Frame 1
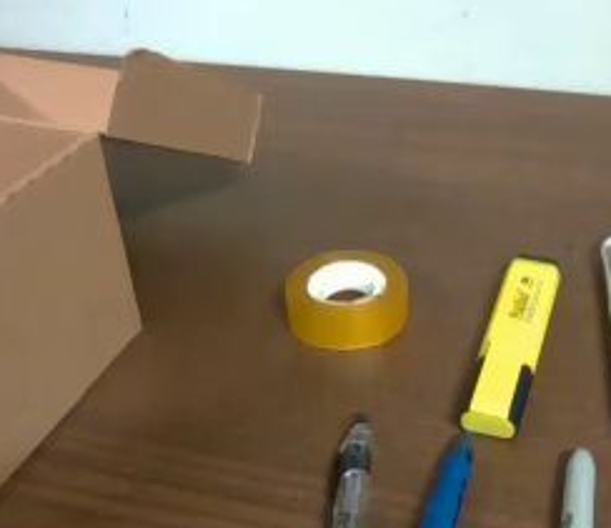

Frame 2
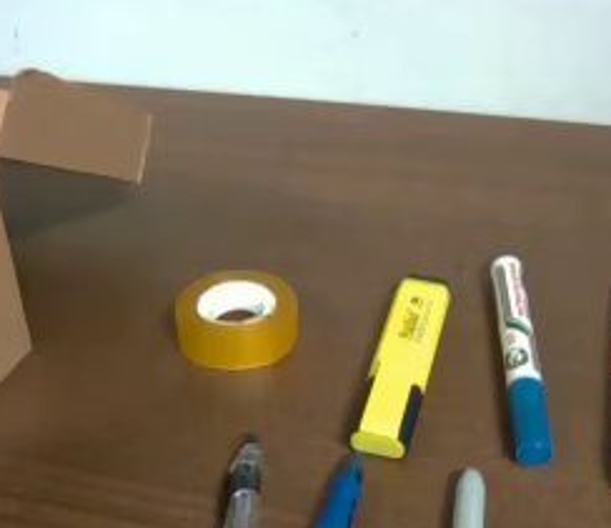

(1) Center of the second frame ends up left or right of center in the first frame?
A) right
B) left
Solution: A
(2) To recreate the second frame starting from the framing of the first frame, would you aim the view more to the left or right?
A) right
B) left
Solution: A
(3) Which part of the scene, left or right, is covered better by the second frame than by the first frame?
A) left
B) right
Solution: B
